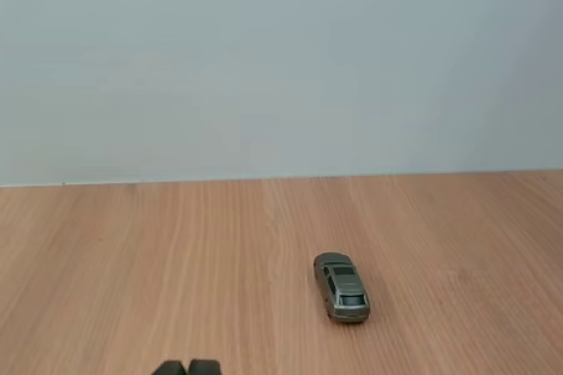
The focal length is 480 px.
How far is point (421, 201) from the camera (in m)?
0.442
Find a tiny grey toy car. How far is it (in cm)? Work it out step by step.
Pixel: (343, 291)
Opposite edges: (322, 294), (361, 281)
Span in the image = √((361 − 322)² + (294 − 281)²) = 41 px
Physical span ≈ 2.7 cm
Distance from the camera = focal length × physical span ÷ span in the image = 480 × 2.7 ÷ 41 = 31.6 cm
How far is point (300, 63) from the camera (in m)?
0.425
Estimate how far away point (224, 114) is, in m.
0.452
